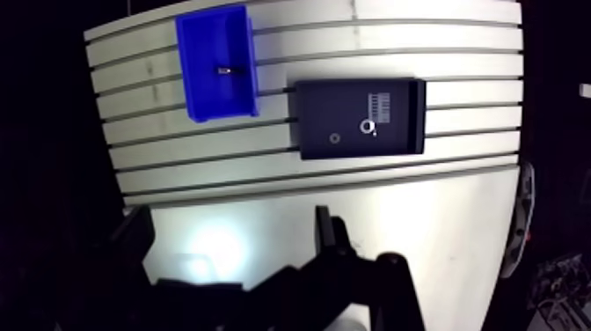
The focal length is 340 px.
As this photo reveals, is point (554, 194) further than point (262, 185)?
Yes

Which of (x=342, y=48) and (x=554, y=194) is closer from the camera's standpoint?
(x=342, y=48)

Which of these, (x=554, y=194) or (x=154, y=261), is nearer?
(x=154, y=261)

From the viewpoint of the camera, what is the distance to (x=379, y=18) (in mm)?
486

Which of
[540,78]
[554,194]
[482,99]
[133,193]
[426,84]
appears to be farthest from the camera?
[554,194]

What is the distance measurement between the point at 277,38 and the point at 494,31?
0.387 metres

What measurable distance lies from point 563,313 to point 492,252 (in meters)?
1.773

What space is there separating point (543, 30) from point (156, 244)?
1889 millimetres

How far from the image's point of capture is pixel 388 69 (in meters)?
0.517

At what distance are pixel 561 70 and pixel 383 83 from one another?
157.4 centimetres

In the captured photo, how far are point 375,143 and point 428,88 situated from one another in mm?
135

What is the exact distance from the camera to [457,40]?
49.5 centimetres

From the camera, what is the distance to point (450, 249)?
636 millimetres

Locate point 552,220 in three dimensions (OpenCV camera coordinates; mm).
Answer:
(1645, 289, 1644)

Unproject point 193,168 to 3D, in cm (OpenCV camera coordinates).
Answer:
(-17.4, -1.1, 58.2)

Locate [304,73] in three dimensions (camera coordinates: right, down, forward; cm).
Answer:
(2.0, -16.1, 52.2)

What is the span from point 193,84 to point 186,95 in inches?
1.06

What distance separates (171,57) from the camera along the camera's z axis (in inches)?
20.06

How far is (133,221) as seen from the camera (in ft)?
0.478

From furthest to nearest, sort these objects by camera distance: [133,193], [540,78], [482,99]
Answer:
[540,78]
[133,193]
[482,99]

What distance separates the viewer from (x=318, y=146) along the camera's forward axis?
560 mm

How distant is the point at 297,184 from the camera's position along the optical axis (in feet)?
1.949

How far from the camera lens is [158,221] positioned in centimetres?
61.0
